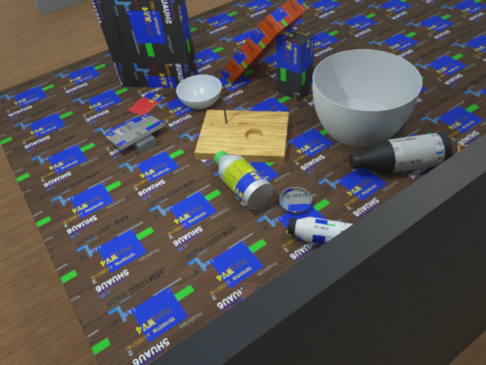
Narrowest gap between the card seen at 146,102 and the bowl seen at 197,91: 6 centimetres
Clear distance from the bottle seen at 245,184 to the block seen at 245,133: 1 centimetre
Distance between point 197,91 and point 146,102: 13 centimetres
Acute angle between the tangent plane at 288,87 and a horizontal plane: 90°
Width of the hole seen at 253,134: 4 centimetres
